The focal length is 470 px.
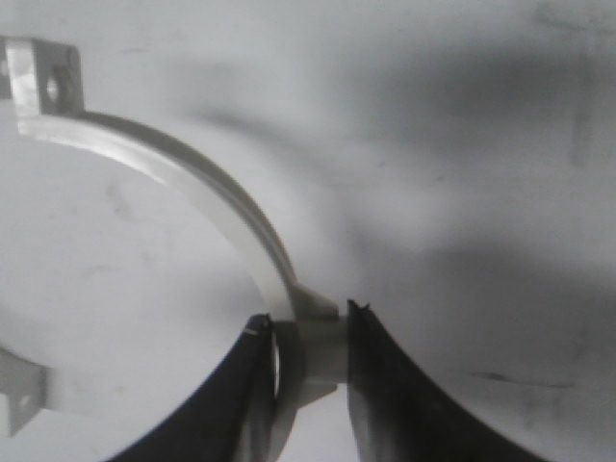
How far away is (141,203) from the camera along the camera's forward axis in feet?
0.58

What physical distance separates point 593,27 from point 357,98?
2.86 inches

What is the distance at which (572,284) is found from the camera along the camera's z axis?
160 mm

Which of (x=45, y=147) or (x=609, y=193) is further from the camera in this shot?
(x=45, y=147)

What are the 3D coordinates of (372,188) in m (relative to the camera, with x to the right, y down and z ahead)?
(0.023, -0.011, 0.163)

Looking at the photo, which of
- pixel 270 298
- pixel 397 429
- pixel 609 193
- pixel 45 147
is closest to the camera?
pixel 397 429

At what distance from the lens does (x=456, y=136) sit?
0.510 feet

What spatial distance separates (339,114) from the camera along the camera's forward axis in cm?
15.9

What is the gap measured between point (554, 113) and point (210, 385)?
132mm

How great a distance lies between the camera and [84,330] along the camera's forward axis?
0.626ft

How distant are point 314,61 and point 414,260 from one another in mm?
76

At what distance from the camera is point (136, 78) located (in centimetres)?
16.7

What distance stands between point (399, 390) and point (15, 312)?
0.577ft

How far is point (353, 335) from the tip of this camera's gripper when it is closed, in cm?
1.9

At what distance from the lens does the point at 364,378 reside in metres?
0.09

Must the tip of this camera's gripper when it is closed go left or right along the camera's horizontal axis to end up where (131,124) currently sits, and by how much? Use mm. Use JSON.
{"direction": "left", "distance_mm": 43}

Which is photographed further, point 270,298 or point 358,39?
point 358,39

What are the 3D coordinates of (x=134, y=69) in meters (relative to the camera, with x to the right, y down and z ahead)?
(-0.059, -0.052, 0.166)

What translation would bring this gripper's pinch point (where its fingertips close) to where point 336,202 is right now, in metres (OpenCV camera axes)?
(0.008, -0.038, 0.049)

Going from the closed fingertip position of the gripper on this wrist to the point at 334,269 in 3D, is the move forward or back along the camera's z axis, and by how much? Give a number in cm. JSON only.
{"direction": "forward", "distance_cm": 5.5}

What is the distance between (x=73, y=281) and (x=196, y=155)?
10.6 centimetres

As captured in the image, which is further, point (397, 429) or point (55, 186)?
point (55, 186)

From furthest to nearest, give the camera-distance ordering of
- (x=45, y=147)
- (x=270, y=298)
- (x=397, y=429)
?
(x=45, y=147) > (x=270, y=298) > (x=397, y=429)

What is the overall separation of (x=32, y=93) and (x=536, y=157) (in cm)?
14.2

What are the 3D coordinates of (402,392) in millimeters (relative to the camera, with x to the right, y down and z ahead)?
(16, 28, 78)

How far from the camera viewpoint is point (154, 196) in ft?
0.57

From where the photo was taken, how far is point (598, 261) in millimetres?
157
